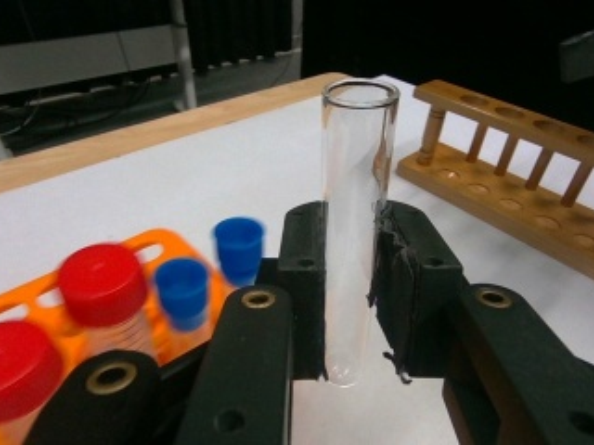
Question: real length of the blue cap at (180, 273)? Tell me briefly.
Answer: My estimate is 0.021 meters.

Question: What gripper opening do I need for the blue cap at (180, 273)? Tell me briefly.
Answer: Close to 0.013 meters.

